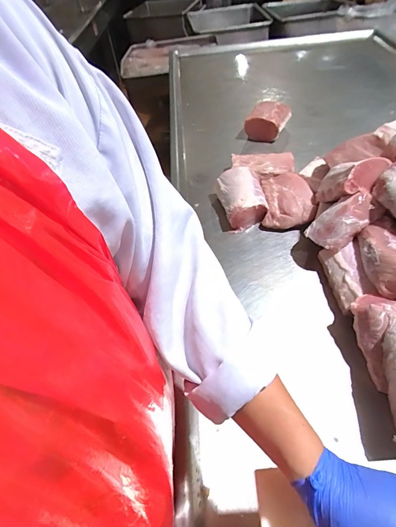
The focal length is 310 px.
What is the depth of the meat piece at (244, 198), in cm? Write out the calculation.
Opposite edges: (228, 169), (253, 225)
True span ≈ 16.7 cm
Span in the image = √((253 − 228)² + (225 − 169)²) = 61 px
Depth = focal length × true span / span in the image = 310 × 16.7 / 61 = 84.9 cm
